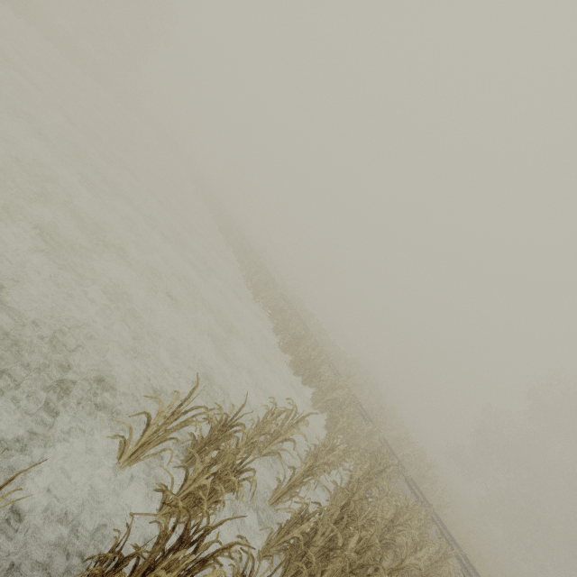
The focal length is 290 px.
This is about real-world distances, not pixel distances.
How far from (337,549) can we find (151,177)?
25.2 m

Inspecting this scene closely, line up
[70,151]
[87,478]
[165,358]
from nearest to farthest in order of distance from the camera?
[87,478] → [165,358] → [70,151]

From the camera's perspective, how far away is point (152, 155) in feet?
101

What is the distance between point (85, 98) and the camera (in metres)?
23.1

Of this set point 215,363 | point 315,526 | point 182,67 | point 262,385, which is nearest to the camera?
point 315,526

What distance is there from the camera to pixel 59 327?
5.16 m

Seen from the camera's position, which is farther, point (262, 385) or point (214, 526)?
point (262, 385)

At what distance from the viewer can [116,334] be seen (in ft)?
20.6

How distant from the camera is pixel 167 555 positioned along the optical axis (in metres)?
2.67

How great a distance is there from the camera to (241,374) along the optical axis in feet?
32.2

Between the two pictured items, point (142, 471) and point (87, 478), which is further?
point (142, 471)

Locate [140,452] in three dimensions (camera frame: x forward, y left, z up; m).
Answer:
(3.99, 2.05, -2.26)

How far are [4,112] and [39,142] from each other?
1.20 meters

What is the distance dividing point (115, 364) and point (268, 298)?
14.4m

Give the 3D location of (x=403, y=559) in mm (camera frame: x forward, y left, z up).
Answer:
(4551, -1813, -4273)

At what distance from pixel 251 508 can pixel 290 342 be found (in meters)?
9.65

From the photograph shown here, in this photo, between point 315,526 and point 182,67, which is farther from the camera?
point 182,67

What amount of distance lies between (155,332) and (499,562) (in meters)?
32.8
